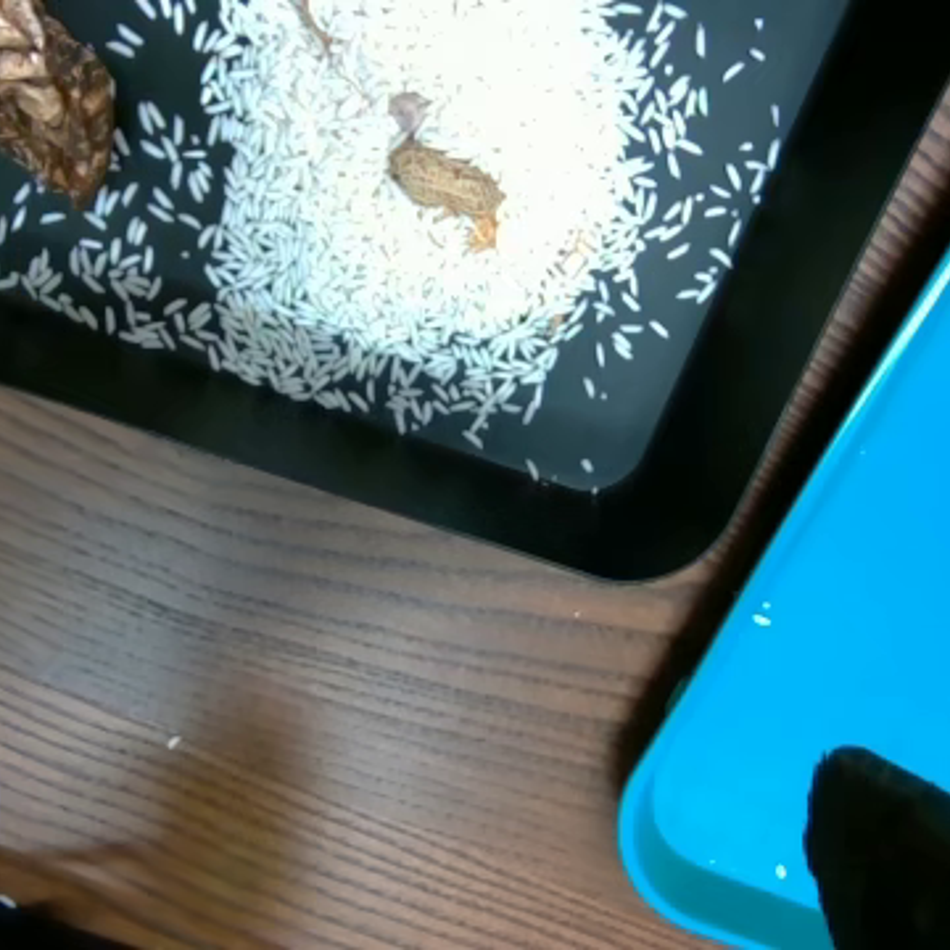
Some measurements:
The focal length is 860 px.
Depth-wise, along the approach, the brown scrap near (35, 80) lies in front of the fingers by 5.1 in.
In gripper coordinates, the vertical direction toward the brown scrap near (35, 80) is up.
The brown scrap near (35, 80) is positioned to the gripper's left.
